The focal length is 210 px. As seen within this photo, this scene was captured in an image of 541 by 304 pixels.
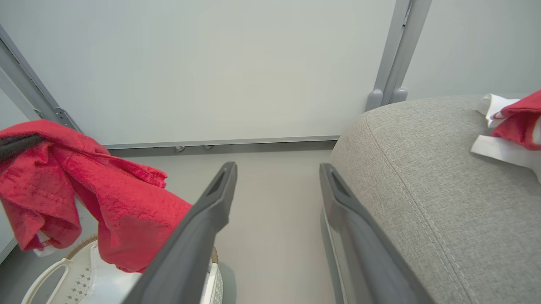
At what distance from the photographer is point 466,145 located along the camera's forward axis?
0.731 feet

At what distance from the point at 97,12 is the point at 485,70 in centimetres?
97.4

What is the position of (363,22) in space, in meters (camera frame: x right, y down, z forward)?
(0.213, -0.297, 0.464)

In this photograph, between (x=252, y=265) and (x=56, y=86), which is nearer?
(x=252, y=265)

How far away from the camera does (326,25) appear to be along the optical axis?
0.470 metres

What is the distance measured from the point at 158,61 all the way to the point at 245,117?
0.892 feet

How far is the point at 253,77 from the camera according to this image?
0.553 metres

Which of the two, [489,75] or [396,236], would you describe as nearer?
[396,236]

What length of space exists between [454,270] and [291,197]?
0.453m

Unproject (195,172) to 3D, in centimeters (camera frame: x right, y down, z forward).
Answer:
(-25.2, 7.0, 70.2)

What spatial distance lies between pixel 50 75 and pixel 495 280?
0.928 metres

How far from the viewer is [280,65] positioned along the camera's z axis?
1.741 ft

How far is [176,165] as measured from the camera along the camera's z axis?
73.4cm

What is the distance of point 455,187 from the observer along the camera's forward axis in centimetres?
19.5

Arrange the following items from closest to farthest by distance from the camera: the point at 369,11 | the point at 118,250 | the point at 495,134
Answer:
the point at 495,134 → the point at 118,250 → the point at 369,11

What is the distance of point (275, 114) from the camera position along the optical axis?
62.7cm

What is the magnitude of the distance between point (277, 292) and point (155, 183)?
13.59 inches

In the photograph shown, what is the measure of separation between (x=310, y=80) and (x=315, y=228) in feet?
1.276

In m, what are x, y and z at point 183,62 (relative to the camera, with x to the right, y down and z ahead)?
(-0.222, -0.229, 0.527)

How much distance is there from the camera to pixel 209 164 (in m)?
0.726

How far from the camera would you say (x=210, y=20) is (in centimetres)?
46.4

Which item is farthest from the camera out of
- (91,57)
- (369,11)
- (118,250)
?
(91,57)

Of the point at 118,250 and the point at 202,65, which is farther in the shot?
the point at 202,65
